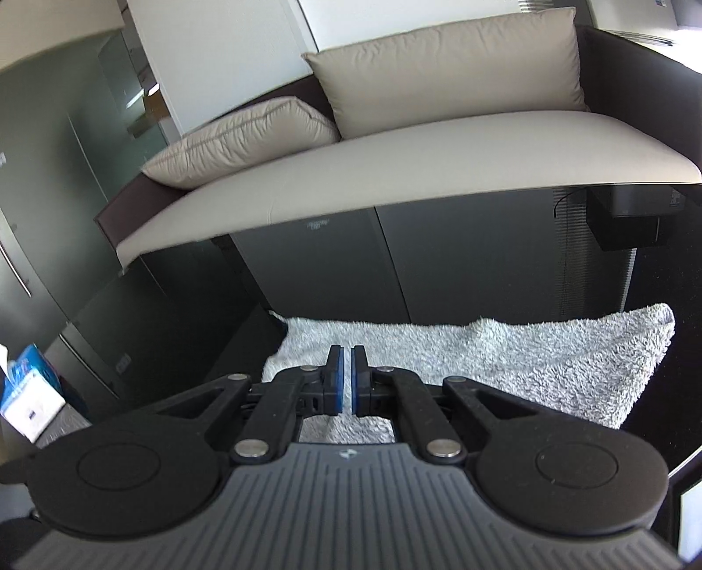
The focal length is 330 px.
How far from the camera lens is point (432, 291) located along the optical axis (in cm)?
27.6

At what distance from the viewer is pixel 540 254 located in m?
0.26

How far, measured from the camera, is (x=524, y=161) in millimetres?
518

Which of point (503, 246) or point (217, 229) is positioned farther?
point (217, 229)

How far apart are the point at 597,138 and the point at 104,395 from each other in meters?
1.03

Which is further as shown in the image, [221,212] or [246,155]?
[246,155]

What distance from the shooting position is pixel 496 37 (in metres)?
0.73

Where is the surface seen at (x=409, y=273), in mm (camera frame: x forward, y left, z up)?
(307, -58, 5)

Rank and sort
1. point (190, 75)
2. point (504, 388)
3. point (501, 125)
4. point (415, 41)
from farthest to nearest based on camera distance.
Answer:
1. point (190, 75)
2. point (415, 41)
3. point (501, 125)
4. point (504, 388)

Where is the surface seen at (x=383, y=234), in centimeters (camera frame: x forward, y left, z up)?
(38.2, -4.2, 5.2)

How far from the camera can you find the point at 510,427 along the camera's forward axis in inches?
2.19

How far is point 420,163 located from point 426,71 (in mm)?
474

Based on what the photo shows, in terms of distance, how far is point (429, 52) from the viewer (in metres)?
0.83

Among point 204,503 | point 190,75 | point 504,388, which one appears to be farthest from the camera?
point 190,75

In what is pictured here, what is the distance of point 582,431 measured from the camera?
4.9 centimetres

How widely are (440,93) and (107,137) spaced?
3.20 meters

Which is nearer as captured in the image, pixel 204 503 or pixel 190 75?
pixel 204 503

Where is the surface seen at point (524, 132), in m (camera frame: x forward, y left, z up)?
(0.646, -0.424, 0.353)

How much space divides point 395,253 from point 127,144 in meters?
3.54

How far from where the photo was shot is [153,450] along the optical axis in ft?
0.15

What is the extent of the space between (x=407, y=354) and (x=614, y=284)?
7.23 inches

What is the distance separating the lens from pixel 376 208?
449 mm

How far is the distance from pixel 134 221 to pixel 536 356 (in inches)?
66.49
